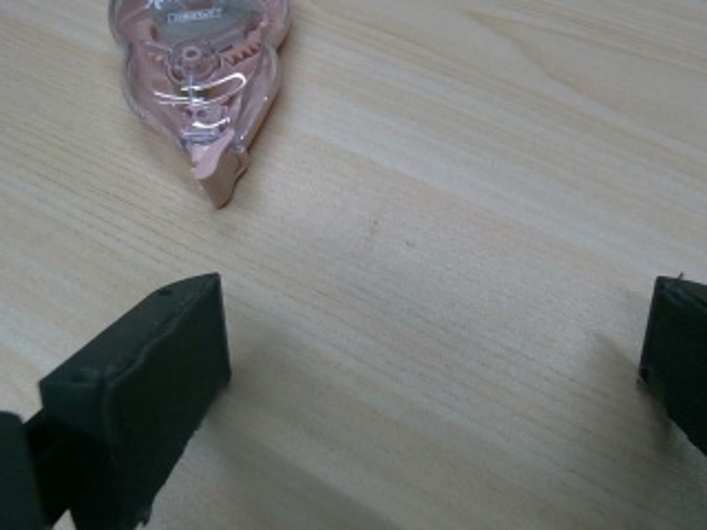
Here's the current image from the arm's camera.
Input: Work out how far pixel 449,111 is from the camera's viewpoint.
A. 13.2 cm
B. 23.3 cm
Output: A
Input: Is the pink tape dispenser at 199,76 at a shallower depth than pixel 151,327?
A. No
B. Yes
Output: A
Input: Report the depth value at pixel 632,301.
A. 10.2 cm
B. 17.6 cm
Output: A
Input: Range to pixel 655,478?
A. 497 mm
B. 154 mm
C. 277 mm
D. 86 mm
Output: D
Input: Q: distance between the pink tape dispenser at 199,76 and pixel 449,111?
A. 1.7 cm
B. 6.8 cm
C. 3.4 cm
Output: B
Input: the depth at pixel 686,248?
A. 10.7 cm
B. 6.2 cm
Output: A
